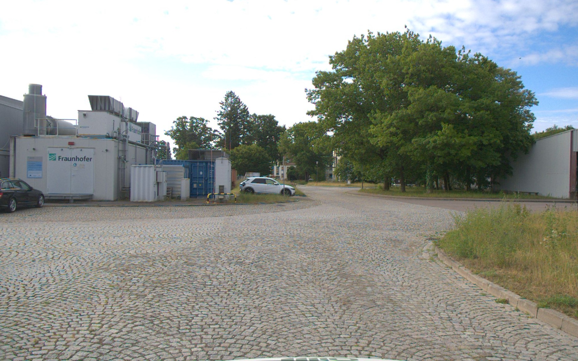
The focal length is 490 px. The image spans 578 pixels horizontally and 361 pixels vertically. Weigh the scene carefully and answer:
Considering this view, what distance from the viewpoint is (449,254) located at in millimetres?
10403

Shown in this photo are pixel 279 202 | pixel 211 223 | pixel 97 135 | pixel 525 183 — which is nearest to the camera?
pixel 211 223

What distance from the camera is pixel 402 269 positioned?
30.1ft

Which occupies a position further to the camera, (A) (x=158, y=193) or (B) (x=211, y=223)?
(A) (x=158, y=193)

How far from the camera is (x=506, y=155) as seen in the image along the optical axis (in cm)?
5099

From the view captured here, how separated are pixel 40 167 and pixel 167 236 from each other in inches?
755

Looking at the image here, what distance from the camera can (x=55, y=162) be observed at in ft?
92.0

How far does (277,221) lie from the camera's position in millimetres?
18294

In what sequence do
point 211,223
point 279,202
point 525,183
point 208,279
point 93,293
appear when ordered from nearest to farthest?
point 93,293
point 208,279
point 211,223
point 279,202
point 525,183

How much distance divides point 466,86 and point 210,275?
42311 mm

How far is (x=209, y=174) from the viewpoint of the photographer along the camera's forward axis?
3467 centimetres

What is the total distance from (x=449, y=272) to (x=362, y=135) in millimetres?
40493

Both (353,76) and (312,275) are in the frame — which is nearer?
(312,275)

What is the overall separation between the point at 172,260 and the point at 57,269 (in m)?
1.94

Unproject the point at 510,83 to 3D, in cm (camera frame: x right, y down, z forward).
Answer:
(2284, -948, 5121)

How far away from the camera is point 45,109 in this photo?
28.8 m

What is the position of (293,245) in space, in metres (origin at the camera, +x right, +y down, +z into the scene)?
(0.01, 1.57, 11.87)

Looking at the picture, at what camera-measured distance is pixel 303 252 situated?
1082 cm

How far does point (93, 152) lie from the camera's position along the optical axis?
2825cm

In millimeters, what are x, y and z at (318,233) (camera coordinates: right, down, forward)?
(741, 1623, 14823)

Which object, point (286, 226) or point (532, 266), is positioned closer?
point (532, 266)

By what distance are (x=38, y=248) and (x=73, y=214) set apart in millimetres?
12901

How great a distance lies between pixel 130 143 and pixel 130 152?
1.16m
